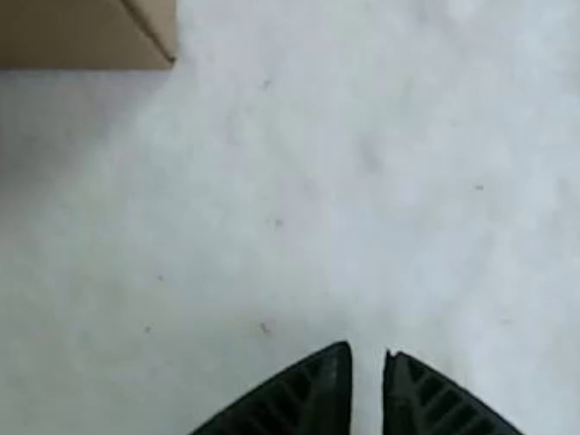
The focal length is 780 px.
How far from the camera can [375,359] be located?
0.463 feet

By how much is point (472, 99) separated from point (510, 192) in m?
0.019

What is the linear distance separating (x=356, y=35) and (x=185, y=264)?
5.4cm

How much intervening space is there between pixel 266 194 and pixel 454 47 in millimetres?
45

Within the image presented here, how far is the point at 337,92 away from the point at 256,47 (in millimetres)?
18

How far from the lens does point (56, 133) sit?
0.156 metres

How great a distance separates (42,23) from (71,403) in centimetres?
6.6

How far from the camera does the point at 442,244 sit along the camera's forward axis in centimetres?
14.2

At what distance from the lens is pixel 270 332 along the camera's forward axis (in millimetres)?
145

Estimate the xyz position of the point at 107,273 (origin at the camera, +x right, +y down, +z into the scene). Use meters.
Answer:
(-0.033, 0.011, 0.150)

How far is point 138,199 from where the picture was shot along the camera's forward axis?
0.152 metres

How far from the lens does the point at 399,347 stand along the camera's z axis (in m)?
0.141

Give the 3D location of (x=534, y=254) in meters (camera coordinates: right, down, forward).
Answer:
(0.045, 0.007, 0.139)

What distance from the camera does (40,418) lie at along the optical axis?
148 mm

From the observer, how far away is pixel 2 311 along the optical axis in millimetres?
152

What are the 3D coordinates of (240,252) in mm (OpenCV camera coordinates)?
(-9, 7, 147)

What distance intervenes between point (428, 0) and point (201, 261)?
65mm

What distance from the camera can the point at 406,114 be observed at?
14.6 cm
